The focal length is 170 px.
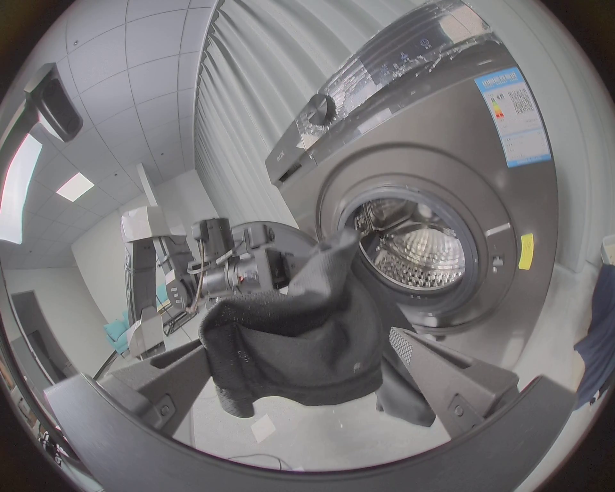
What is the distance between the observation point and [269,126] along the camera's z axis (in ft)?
3.502

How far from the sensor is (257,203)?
1879mm

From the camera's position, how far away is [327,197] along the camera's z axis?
0.396 meters

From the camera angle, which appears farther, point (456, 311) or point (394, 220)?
point (394, 220)

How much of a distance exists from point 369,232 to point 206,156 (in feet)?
10.652

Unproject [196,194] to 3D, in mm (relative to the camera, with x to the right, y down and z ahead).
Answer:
(-2806, -1279, 3619)

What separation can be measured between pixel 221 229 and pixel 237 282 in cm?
8.1

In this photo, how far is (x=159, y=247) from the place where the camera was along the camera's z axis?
0.225 meters

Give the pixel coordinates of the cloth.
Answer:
(300, 339)

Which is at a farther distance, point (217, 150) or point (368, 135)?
point (217, 150)

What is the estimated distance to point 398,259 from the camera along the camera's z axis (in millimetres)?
596

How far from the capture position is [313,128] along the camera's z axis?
0.289 metres

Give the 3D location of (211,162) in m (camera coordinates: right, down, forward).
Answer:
(-1.709, -1.471, 2.493)

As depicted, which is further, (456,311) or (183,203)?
(183,203)

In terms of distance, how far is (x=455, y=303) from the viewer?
10.16 inches

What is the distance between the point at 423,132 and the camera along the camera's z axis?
17.0 centimetres

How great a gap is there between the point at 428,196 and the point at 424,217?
0.356m

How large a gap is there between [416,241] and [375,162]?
436mm
